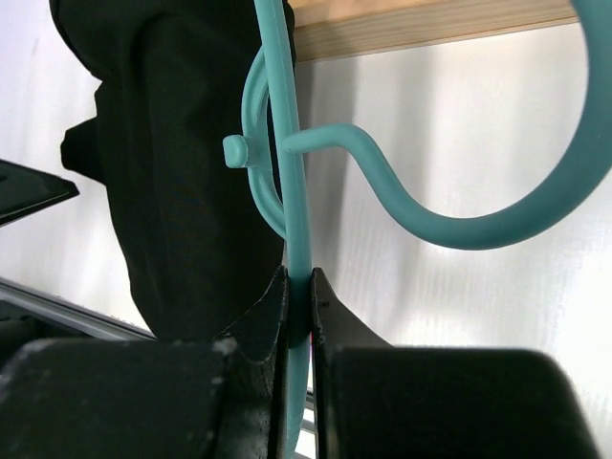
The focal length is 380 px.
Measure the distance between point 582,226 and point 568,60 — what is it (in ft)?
0.346

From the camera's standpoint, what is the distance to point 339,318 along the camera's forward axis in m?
0.094

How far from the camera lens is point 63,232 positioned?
0.466 meters

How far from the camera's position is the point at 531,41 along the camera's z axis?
0.804 feet

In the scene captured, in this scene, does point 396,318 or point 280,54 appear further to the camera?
point 396,318

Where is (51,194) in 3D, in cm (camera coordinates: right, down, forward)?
(-18.6, -2.5, 26.9)

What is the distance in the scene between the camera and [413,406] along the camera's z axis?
0.031m

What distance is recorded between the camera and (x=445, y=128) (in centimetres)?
26.8

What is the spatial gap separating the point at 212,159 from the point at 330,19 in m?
0.135

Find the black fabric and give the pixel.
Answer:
[163, 172]

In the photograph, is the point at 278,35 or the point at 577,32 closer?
the point at 278,35

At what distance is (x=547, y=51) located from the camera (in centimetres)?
24.1

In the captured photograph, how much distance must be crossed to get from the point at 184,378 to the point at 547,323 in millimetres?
265

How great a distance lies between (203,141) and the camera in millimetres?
213

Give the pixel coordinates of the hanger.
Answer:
(295, 211)

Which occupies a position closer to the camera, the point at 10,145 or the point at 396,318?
the point at 396,318

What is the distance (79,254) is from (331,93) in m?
0.358

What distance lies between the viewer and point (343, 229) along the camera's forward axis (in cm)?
30.0

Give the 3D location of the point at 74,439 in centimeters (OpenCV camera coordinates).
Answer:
(-1.8, 1.7, 2.9)
